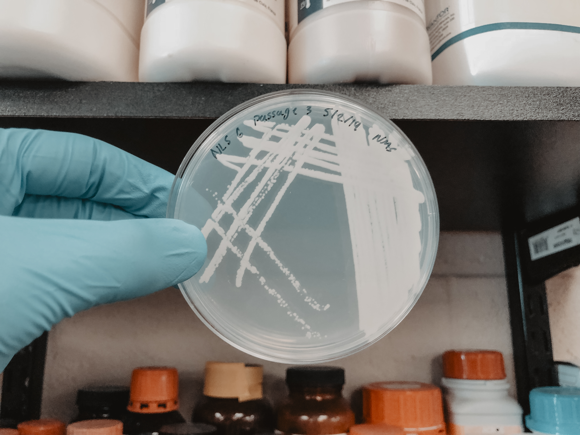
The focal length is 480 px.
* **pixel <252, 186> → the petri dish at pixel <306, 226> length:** 2.4 centimeters
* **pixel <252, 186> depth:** 16.9 centimeters
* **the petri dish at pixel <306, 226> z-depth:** 17.3 centimeters
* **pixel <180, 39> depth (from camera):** 16.2 centimeters
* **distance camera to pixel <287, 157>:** 17.0 centimeters
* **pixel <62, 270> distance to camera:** 15.6 centimeters
